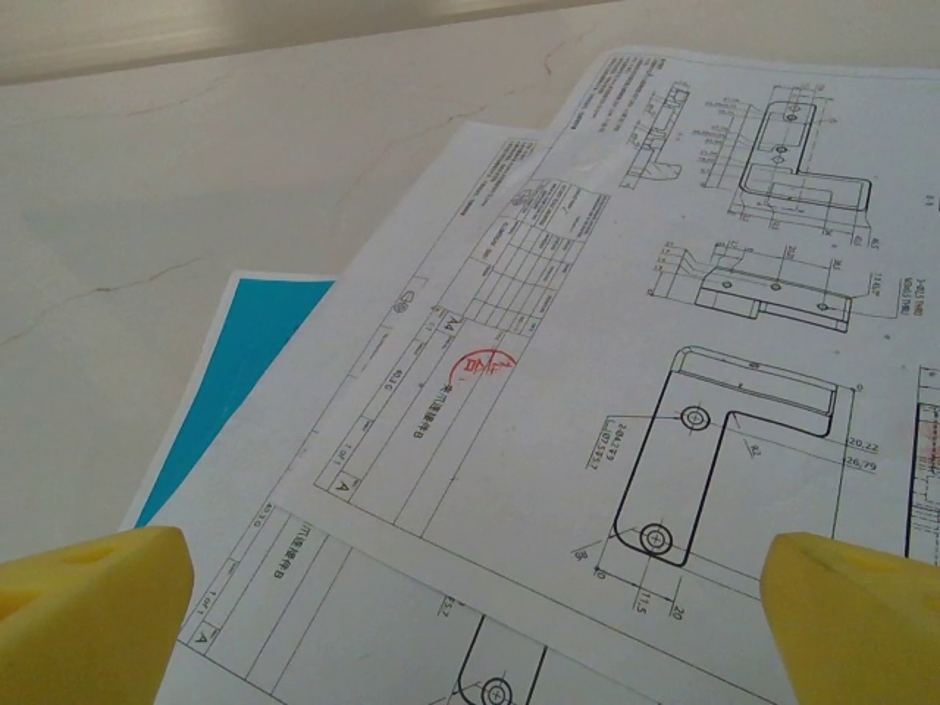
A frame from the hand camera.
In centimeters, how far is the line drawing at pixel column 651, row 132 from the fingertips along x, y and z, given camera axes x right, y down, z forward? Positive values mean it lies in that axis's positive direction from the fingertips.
(8.3, -13.4, 16.9)
